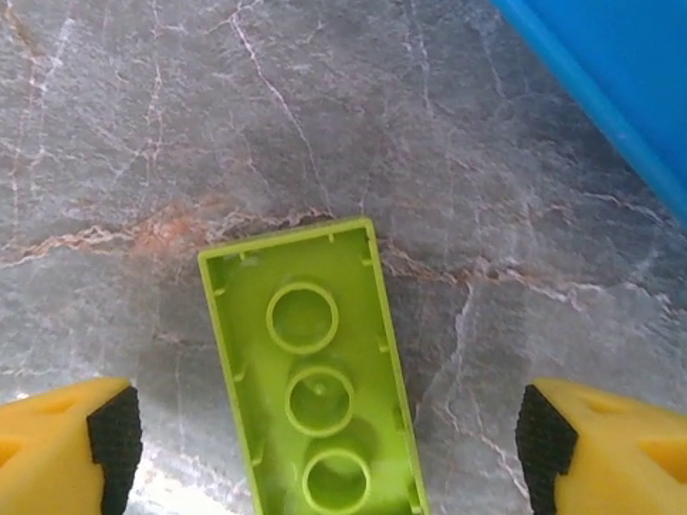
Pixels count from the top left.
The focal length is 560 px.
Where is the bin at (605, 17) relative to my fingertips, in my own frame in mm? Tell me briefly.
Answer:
It needs 35 mm to the right, 62 mm up and 3 mm forward.
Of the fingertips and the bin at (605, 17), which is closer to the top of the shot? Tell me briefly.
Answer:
The bin at (605, 17) is nearer the top of the shot than the fingertips.
